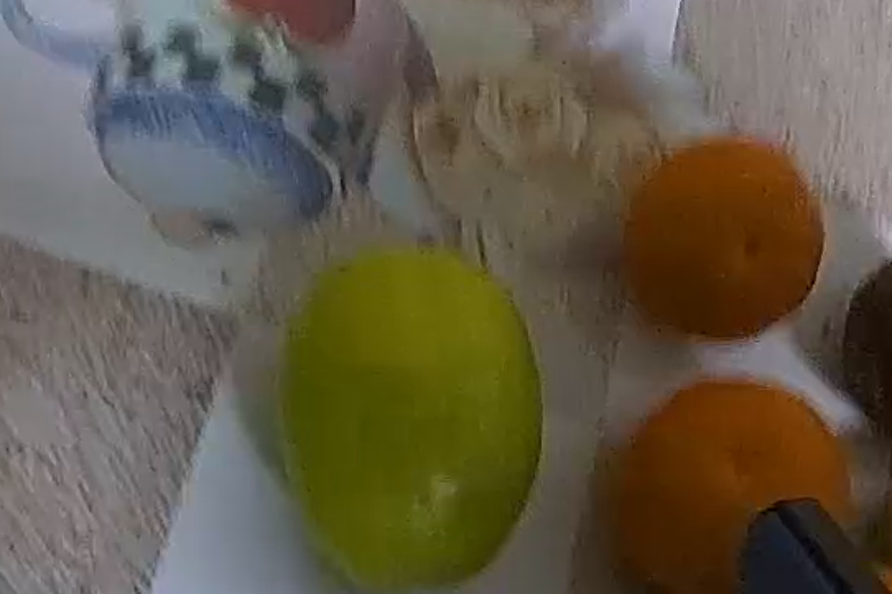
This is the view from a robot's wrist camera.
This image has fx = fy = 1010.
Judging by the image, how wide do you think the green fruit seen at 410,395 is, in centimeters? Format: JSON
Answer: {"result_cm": 3.6}
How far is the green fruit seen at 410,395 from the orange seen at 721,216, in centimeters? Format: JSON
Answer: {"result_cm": 6.4}
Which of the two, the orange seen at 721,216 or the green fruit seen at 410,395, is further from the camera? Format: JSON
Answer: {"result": "orange"}
